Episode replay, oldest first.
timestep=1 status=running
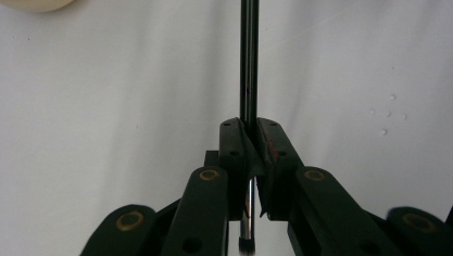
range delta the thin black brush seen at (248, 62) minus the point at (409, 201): -0.068m
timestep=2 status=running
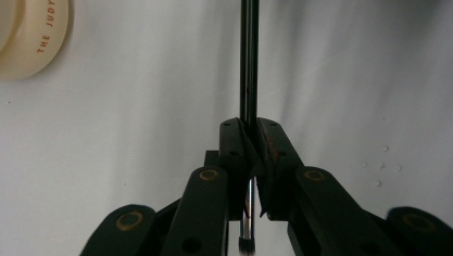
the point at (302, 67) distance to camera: 0.137m
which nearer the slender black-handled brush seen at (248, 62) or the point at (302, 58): the slender black-handled brush seen at (248, 62)
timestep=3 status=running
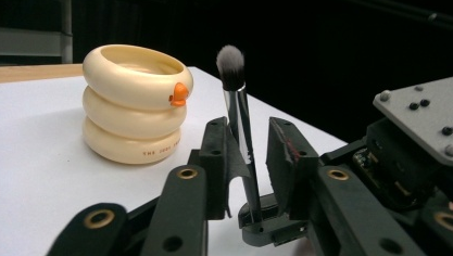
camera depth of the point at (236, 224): 0.218m
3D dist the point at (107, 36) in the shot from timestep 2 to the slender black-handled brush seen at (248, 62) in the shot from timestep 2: 0.113m
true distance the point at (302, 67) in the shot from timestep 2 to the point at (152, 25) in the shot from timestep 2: 0.096m
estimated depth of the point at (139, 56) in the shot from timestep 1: 0.166m
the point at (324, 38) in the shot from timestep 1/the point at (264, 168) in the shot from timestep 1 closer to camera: the point at (264, 168) in the shot from timestep 1
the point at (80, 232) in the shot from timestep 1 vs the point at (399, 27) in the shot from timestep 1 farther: the point at (80, 232) in the shot from timestep 1
